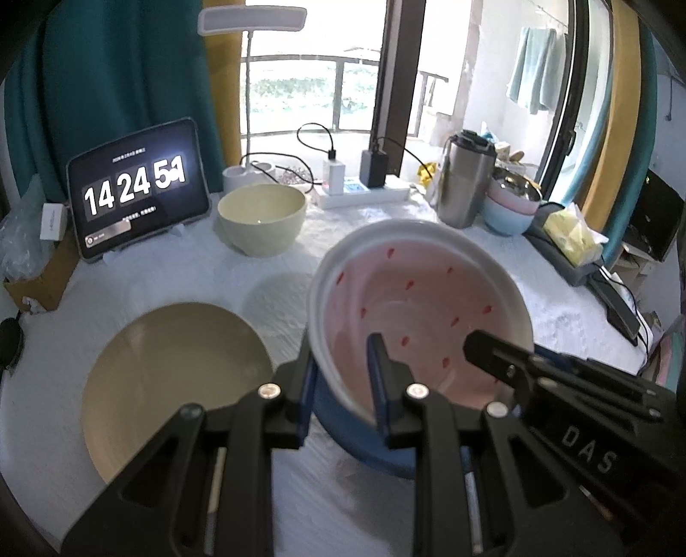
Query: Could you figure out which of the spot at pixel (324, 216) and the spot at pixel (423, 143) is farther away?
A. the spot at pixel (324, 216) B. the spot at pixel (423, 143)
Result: B. the spot at pixel (423, 143)
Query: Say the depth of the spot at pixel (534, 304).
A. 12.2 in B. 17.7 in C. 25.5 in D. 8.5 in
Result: A. 12.2 in
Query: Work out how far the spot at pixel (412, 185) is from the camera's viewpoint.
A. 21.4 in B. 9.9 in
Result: A. 21.4 in
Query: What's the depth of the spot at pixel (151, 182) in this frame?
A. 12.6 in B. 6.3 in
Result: A. 12.6 in
